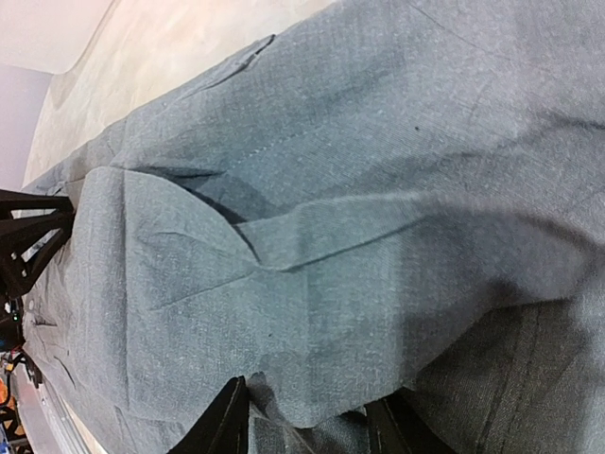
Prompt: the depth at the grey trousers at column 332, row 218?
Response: 4.0 inches

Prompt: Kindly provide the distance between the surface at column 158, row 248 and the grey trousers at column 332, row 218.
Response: 3.4 inches

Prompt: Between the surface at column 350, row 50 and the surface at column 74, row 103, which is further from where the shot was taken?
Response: the surface at column 74, row 103

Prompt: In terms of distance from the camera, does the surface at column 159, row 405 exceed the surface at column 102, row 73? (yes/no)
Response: no

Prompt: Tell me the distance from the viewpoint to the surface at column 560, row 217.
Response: 2.8 inches

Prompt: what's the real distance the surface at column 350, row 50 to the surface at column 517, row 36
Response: 2.3 inches

